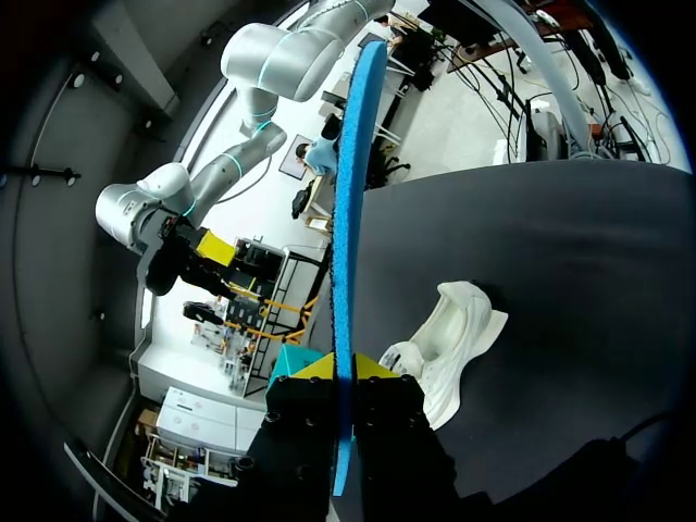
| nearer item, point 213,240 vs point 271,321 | Point 213,240 |
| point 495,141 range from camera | 4 feet |
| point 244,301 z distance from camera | 9 feet |
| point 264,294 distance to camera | 9 feet |
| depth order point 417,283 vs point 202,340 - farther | Point 202,340 |
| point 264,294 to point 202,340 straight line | 5 feet |
